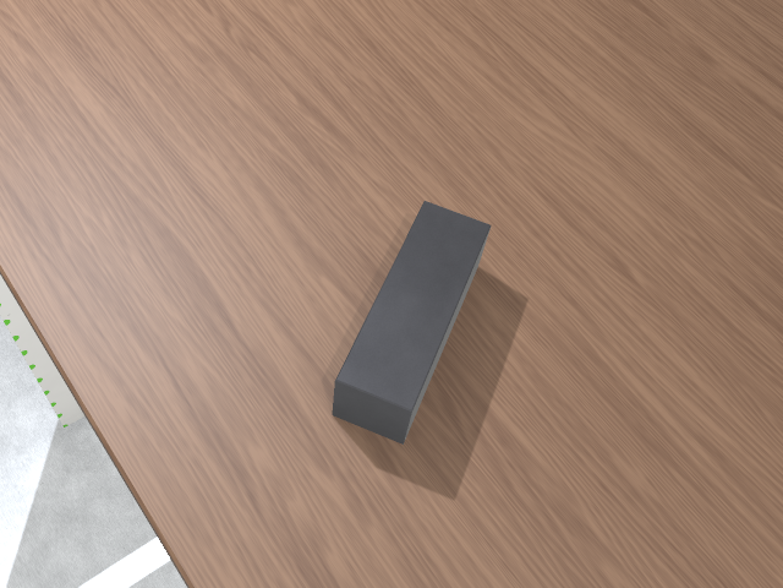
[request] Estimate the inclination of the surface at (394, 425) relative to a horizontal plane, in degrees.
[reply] 90 deg.
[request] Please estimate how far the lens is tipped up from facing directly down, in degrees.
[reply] 34 deg.
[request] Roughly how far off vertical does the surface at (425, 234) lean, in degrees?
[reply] 90 deg.
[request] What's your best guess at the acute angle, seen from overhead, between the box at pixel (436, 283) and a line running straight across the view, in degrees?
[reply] 68 deg.
